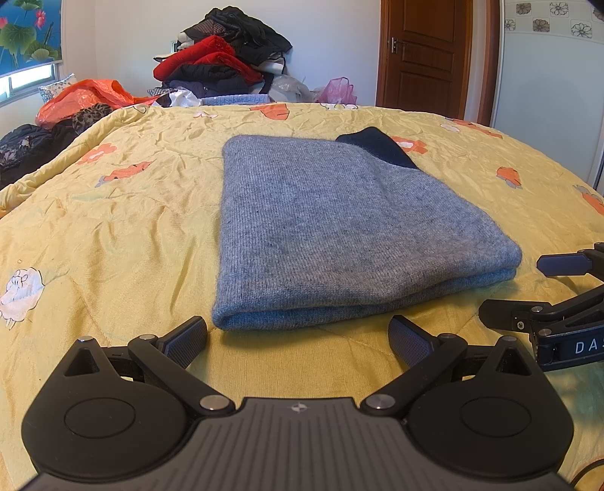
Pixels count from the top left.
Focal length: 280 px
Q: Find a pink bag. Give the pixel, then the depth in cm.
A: x=338, y=91, 184 centimetres
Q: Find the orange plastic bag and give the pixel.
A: x=83, y=98
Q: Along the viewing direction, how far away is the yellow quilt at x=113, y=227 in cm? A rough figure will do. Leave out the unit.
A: 22
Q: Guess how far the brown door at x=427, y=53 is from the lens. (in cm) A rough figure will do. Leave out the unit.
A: 180
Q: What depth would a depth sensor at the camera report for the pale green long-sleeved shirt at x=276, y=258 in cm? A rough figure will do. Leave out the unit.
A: No pale green long-sleeved shirt in this image.
